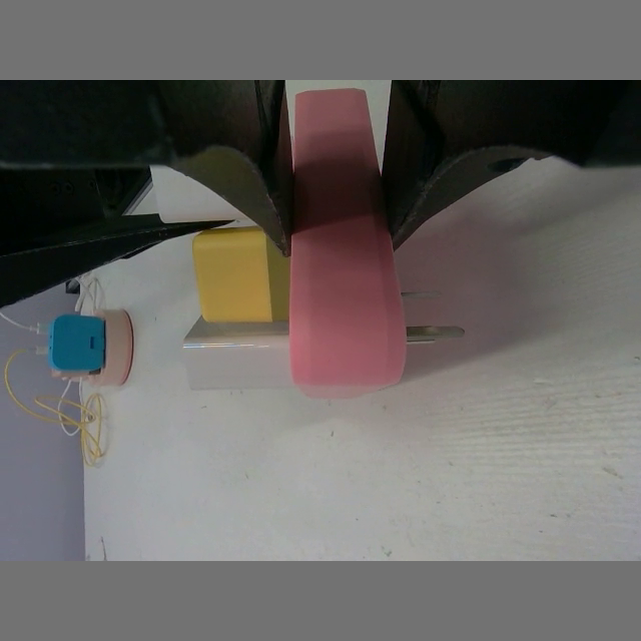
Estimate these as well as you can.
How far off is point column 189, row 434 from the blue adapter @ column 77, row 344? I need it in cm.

The segment joining the blue adapter @ column 77, row 344 and point column 189, row 434 has a length of 19.3 cm.

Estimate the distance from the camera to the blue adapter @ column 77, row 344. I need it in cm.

From the lens, the blue adapter @ column 77, row 344 is about 45.1 cm away.

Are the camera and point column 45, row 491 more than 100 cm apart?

No.

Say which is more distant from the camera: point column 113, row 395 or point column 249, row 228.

Out of point column 113, row 395 and point column 249, row 228, the one further from the camera is point column 113, row 395.

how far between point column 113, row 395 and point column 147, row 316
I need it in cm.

Measured in 3D, the distance from point column 113, row 395 to point column 147, row 316 is 14.8 cm.

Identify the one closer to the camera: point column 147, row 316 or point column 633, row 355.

Of point column 633, row 355 and point column 147, row 316, the one nearer the lens is point column 633, row 355.

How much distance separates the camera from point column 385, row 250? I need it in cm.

Point column 385, row 250 lies at roughly 11.3 cm from the camera.

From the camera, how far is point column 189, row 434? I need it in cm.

From the viewpoint of this photo, point column 189, row 434 is 37.1 cm away.

